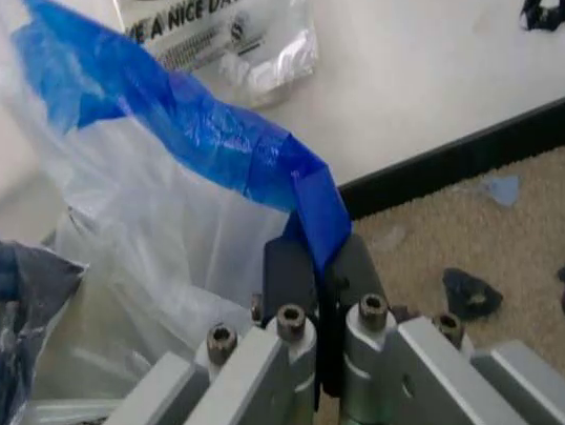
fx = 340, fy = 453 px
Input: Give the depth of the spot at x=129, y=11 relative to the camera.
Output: 14.4 inches.
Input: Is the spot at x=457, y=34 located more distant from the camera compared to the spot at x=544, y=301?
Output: Yes.
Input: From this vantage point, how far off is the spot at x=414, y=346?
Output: 2.9 inches.
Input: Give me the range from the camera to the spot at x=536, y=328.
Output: 12.7 inches.
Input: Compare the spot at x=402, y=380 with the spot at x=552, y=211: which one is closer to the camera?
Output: The spot at x=402, y=380.
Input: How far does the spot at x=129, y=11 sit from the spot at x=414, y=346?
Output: 15.7 inches.
